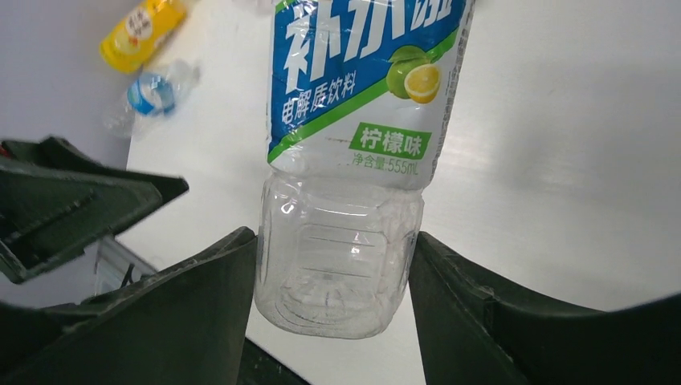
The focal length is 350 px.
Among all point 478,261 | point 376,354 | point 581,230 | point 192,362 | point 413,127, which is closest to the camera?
point 192,362

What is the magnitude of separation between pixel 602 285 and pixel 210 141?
1.702 feet

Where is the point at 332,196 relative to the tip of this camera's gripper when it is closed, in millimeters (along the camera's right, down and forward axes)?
(1, -16, -35)

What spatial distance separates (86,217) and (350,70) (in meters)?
0.200

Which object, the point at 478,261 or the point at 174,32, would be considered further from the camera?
the point at 174,32

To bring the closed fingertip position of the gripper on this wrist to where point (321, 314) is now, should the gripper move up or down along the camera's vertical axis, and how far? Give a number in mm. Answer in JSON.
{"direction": "down", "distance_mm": 26}

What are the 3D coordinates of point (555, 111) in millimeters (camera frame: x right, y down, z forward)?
(188, -69, 296)

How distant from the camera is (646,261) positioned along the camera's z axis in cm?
26.1

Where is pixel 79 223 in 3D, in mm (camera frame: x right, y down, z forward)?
(-158, 20, 210)

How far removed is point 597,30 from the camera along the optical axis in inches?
11.09

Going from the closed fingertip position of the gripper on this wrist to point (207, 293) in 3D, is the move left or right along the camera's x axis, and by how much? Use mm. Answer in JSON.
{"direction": "left", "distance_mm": 31}

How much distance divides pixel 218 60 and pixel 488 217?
1.507 feet

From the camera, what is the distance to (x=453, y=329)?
0.292ft

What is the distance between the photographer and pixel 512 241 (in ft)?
1.020

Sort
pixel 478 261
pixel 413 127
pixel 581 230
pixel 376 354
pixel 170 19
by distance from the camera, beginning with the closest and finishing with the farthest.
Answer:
pixel 413 127
pixel 581 230
pixel 478 261
pixel 376 354
pixel 170 19

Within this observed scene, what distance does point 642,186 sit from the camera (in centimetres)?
26.3

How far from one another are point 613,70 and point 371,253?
0.941 feet

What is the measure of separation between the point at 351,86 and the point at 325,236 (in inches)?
1.96

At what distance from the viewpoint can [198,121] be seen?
1.857 ft

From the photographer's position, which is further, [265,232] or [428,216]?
[428,216]

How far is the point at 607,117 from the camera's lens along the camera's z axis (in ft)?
0.907

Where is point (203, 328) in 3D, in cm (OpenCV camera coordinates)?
(-3.3, 3.4, 8.6)

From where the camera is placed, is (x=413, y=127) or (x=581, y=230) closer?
(x=413, y=127)

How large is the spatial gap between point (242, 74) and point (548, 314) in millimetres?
530

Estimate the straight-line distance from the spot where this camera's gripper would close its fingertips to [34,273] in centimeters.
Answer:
18.2

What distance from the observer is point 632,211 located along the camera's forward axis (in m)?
0.266

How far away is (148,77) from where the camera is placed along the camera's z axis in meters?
0.570
